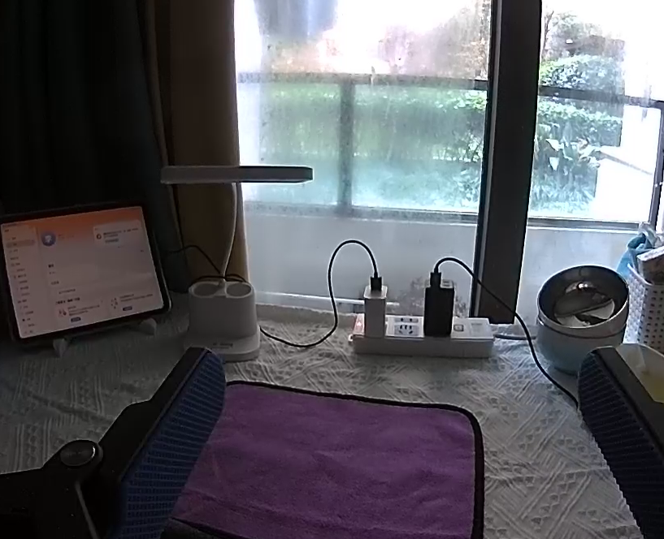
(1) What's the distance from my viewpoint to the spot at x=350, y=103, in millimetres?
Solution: About 784 millimetres.
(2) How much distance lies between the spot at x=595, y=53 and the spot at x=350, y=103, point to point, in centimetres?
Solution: About 41.8 centimetres.
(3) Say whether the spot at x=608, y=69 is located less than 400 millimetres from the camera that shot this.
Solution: No.
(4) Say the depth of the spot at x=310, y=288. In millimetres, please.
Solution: About 918 millimetres.
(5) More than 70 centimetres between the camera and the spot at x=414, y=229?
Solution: Yes.
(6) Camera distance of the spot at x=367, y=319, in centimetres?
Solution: About 66.3 centimetres.
